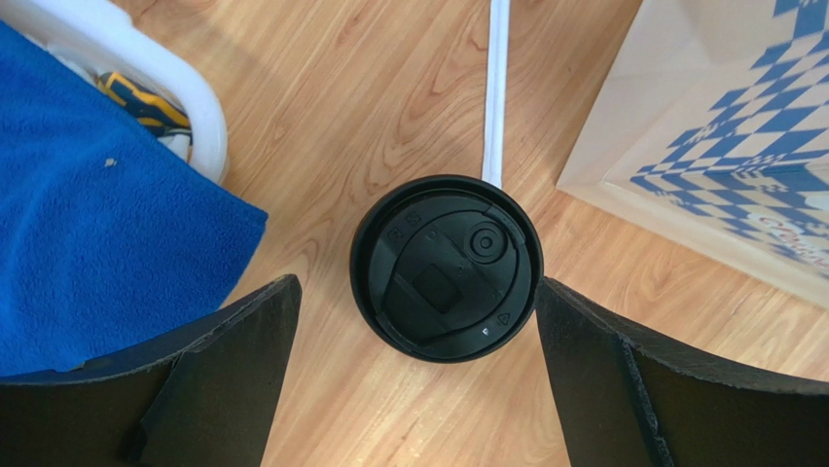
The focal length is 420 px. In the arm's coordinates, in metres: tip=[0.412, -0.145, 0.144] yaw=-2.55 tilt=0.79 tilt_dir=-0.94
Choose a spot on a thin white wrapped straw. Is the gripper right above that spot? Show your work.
Thin white wrapped straw: pixel (496, 88)
Where the gripper would land: (421, 273)
Gap right in the image ≈ 0.044 m
Gap up in the image ≈ 0.104 m
Image right, in the arm's axes = (cos(yaw), sin(yaw)) = (cos(-2.55), sin(-2.55)) = (-0.830, -0.558)
Image up, in the arm's axes = (-sin(yaw), cos(yaw)) = (0.558, -0.830)
Move = gap right × image right + gap up × image up = 0.044 × (-0.830, -0.558) + 0.104 × (0.558, -0.830) = (0.022, -0.111) m
Target = tip + move = (0.412, -0.145) + (0.022, -0.111) = (0.434, -0.256) m
Distance to move = √(0.022² + (-0.111)²) = 0.113 m
Lined up (within 0.02 m)? 0.113 ≥ 0.02, so no
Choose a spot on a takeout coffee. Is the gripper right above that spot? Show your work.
Takeout coffee: pixel (447, 268)
Where the gripper would land: (421, 273)
Gap right in the image ≈ 0.010 m
Gap up in the image ≈ 0.003 m
Image right, in the arm's axes = (cos(yaw), sin(yaw)) = (cos(-2.55), sin(-2.55)) = (-0.830, -0.558)
Image up, in the arm's axes = (-sin(yaw), cos(yaw)) = (0.558, -0.830)
Move = gap right × image right + gap up × image up = 0.010 × (-0.830, -0.558) + 0.003 × (0.558, -0.830) = (-0.007, -0.008) m
Target = tip + move = (0.412, -0.145) + (-0.007, -0.008) = (0.405, -0.153) m
Distance to move = √((-0.007)² + (-0.008)²) = 0.011 m
Lined up (within 0.02 m)? 0.011 < 0.02, so yes
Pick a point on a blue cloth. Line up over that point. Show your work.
Blue cloth: pixel (89, 215)
Where the gripper would land: (421, 273)
Gap right in the image ≈ -0.132 m
Gap up in the image ≈ 0.025 m
Image right, in the arm's axes = (cos(yaw), sin(yaw)) = (cos(-2.55), sin(-2.55)) = (-0.830, -0.558)
Image up, in the arm's axes = (-sin(yaw), cos(yaw)) = (0.558, -0.830)
Move = gap right × image right + gap up × image up = -0.132 × (-0.830, -0.558) + 0.025 × (0.558, -0.830) = (0.124, 0.053) m
Target = tip + move = (0.412, -0.145) + (0.124, 0.053) = (0.536, -0.092) m
Distance to move = √(0.124² + 0.053²) = 0.135 m
Lined up before moving (within 0.02 m)? 0.135 ≥ 0.02, so no
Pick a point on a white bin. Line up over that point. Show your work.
White bin: pixel (189, 92)
Where the gripper would land: (421, 273)
Gap right in the image ≈ -0.097 m
Gap up in the image ≈ 0.075 m
Image right, in the arm's axes = (cos(yaw), sin(yaw)) = (cos(-2.55), sin(-2.55)) = (-0.830, -0.558)
Image up, in the arm's axes = (-sin(yaw), cos(yaw)) = (0.558, -0.830)
Move = gap right × image right + gap up × image up = -0.097 × (-0.830, -0.558) + 0.075 × (0.558, -0.830) = (0.122, -0.008) m
Target = tip + move = (0.412, -0.145) + (0.122, -0.008) = (0.534, -0.153) m
Distance to move = √(0.122² + (-0.008)²) = 0.122 m
Lined up before moving (within 0.02 m)? 0.122 ≥ 0.02, so no
